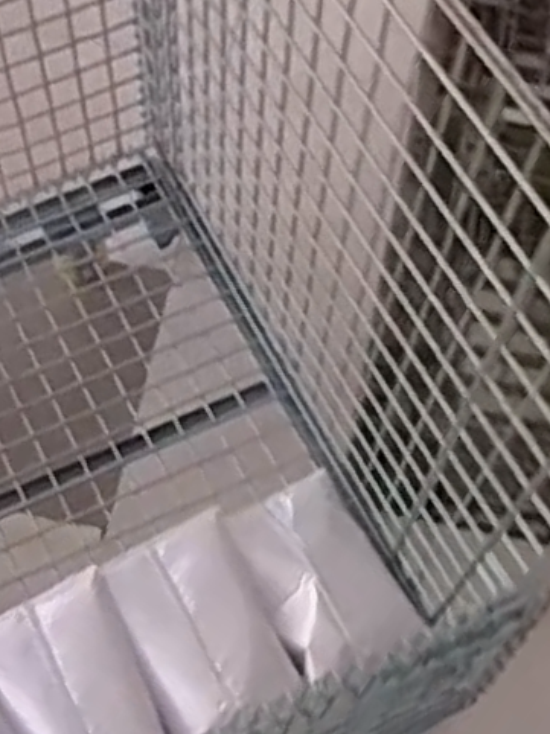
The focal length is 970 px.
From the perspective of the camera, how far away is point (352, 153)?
99.6 centimetres

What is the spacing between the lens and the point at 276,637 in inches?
46.62

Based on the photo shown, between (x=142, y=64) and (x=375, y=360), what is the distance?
0.643m

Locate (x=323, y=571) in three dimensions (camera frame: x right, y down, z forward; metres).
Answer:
(0.064, 0.266, 1.239)

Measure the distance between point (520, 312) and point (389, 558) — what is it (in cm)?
56.2

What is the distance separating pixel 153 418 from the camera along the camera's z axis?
1.424 meters

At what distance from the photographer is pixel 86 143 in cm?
156.4

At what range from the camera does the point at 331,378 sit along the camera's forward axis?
4.189 ft

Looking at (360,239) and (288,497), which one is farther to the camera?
(288,497)

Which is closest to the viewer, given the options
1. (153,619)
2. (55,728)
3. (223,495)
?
(55,728)

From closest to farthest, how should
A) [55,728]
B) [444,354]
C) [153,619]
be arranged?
[444,354] < [55,728] < [153,619]

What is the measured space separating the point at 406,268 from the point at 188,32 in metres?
0.525

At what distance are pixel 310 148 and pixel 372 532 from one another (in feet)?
1.675

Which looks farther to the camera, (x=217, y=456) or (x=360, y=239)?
(x=217, y=456)

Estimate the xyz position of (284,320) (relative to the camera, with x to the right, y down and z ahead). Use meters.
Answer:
(0.011, -0.059, 1.350)

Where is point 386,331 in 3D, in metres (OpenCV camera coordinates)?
(0.119, -0.035, 1.083)

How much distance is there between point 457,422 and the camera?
97.7cm

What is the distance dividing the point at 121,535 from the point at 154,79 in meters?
0.693

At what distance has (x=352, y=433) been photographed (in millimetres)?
1295

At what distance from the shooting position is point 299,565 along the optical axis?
1251 millimetres

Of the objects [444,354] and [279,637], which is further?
[279,637]

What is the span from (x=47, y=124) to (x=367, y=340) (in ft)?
2.195

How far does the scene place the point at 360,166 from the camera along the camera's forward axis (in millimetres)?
994
